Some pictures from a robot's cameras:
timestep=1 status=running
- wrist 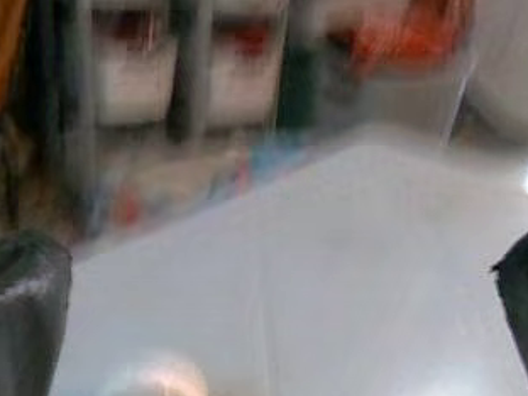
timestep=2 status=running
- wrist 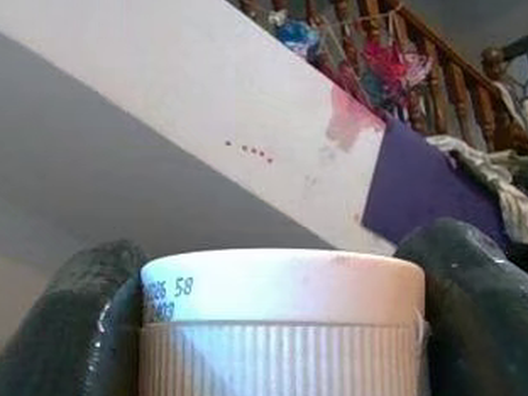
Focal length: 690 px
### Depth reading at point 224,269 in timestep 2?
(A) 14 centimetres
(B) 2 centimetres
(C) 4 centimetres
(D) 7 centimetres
D

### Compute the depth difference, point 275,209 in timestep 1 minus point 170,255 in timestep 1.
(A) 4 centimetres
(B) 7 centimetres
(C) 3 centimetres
B

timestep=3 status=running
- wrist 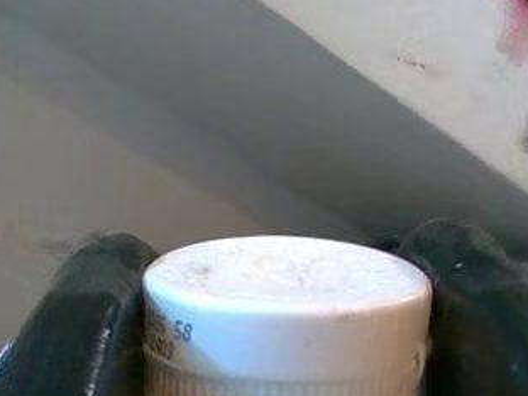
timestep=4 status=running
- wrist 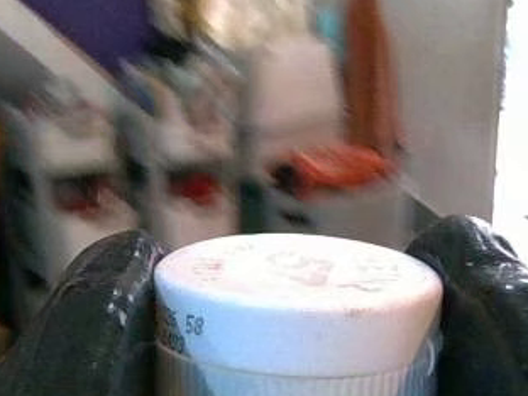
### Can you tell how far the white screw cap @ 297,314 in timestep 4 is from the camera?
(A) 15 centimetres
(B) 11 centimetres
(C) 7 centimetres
C

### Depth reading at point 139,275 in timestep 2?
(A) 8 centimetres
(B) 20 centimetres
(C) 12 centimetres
A

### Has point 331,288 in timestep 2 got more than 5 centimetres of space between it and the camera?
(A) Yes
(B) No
A

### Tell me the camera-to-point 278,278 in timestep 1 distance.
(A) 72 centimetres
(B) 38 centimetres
B

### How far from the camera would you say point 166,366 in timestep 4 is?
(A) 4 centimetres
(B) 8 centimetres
B

